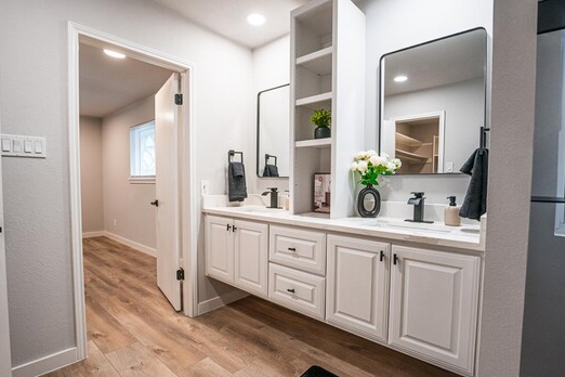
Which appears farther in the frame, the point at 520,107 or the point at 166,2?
the point at 166,2

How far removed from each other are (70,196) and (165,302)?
4.51ft

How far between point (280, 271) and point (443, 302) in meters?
0.97

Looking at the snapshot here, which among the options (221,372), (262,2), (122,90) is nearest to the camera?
(221,372)

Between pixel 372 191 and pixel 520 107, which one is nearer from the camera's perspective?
pixel 520 107

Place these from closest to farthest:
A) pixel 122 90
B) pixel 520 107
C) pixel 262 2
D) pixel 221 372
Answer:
1. pixel 520 107
2. pixel 221 372
3. pixel 262 2
4. pixel 122 90

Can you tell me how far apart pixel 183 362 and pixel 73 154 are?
1.50m

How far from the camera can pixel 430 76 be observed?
1814 millimetres

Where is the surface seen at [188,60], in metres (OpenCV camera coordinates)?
(-0.79, -1.08, 2.35)

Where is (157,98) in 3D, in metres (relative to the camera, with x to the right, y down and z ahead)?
(-1.29, -0.93, 2.88)

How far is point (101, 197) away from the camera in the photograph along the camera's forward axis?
574 cm

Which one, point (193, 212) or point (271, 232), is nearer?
point (271, 232)

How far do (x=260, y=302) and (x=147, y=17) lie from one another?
2.57m

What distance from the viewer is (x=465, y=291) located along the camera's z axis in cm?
120

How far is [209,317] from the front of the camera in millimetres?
2374

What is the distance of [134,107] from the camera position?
4809 mm

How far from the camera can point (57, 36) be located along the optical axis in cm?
170

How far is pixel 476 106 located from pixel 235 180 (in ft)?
6.19

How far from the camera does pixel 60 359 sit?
1.72 meters

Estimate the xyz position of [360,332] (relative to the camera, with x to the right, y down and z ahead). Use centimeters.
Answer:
(43, 79, 153)

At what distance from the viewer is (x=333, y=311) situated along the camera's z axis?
1.63 metres

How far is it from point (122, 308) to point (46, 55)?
81.0 inches

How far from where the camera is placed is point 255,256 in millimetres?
2037
